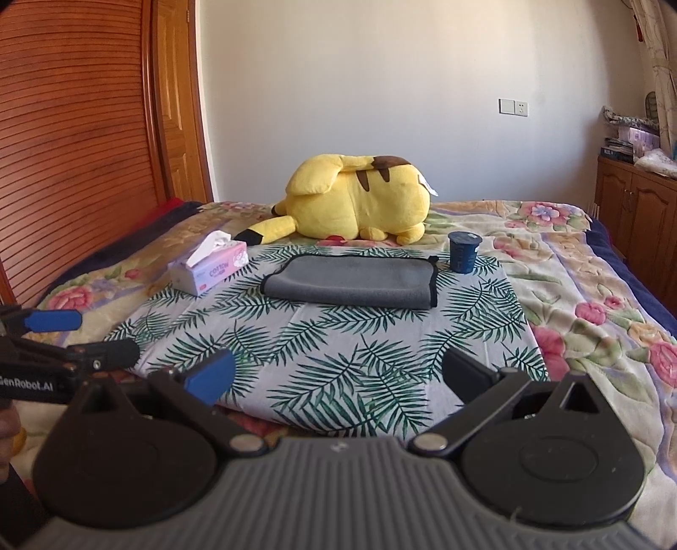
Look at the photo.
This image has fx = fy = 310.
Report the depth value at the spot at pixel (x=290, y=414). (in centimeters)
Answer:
Close to 29.8 cm.
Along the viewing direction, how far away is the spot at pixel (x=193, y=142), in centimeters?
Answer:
Approximately 172.4 cm.
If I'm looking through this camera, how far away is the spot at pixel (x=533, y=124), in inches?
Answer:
The spot at pixel (x=533, y=124) sits about 52.0 in away.
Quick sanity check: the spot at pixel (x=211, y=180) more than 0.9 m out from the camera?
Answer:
Yep.
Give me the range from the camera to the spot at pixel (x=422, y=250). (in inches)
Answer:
I'd estimate 26.4 in.
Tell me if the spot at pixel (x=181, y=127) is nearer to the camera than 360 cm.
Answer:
Yep.
